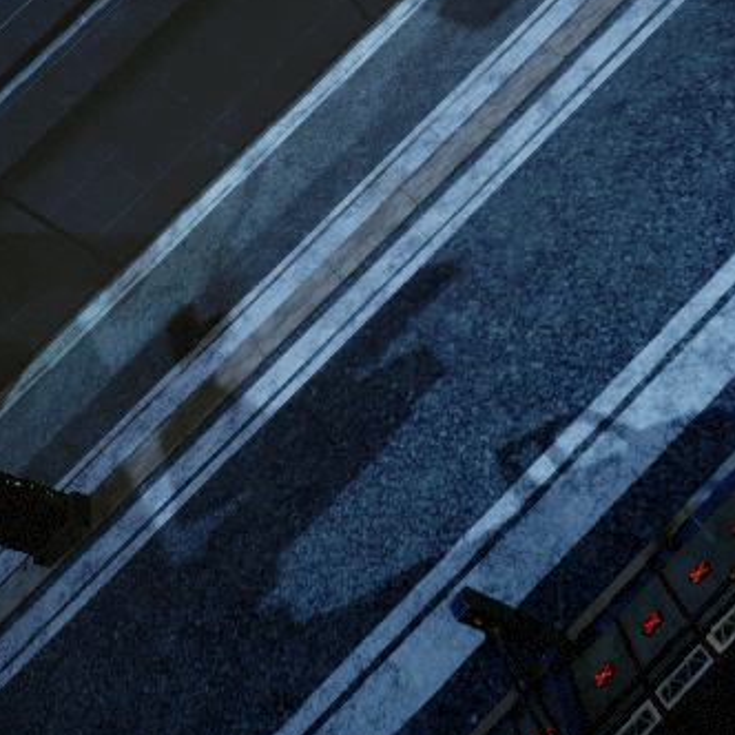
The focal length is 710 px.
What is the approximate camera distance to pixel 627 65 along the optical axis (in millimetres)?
6884

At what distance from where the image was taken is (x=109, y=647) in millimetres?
7944

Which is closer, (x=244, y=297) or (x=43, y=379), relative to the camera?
(x=244, y=297)

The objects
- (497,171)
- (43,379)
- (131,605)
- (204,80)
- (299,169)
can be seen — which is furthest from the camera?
(43,379)

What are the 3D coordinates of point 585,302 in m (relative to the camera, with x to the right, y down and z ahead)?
(1.87, -0.56, 5.87)

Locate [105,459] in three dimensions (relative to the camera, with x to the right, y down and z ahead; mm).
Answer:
(-3142, 1012, 9858)

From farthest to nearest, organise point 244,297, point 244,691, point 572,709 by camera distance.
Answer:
point 244,297
point 244,691
point 572,709

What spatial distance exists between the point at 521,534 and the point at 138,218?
30.6 ft

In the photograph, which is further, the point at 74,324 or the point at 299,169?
the point at 74,324

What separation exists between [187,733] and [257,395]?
10.2ft

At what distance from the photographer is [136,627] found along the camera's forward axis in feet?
25.7

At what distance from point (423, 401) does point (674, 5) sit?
5094 mm

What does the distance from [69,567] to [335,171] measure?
564 centimetres

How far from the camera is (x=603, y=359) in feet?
18.1

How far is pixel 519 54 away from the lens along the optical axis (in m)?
8.32

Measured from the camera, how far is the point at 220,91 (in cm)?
1152

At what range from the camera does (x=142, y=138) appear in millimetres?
11606

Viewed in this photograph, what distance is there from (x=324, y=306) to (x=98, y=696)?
415 centimetres

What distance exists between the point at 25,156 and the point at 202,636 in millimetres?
7672

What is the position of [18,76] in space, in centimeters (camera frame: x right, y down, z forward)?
(-489, -420, 1044)

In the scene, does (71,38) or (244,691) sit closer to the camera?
(244,691)

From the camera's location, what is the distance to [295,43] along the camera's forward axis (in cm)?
1141

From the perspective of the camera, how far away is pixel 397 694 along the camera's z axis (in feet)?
18.1
